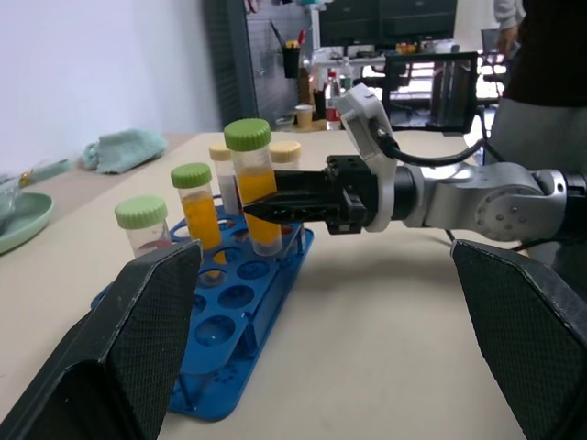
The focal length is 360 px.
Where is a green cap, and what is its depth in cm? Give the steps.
Location: (245, 135)
Opposite edges: (225, 135), (271, 135)
Size in the image = 271 − 225 = 46 px
Physical size ≈ 3.4 cm
Depth = focal length × physical size / size in the image = 360 × 3.4 / 46 = 26.6 cm
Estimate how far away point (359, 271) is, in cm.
35.9
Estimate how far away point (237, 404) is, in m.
0.24
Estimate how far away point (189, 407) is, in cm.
23.6
